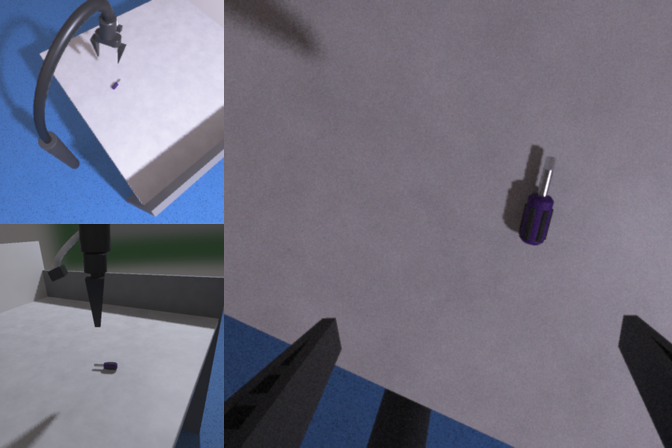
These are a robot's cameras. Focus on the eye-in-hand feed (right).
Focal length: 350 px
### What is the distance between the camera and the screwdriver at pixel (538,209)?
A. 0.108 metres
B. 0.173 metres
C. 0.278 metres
C. 0.278 metres

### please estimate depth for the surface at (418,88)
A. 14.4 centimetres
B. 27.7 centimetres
B. 27.7 centimetres

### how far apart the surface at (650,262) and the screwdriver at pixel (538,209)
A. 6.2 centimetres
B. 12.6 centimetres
B. 12.6 centimetres

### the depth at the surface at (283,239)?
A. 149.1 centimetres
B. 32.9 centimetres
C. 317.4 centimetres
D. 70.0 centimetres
B. 32.9 centimetres

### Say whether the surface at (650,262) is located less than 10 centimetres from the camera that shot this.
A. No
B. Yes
A. No

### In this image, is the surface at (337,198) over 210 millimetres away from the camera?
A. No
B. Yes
B. Yes

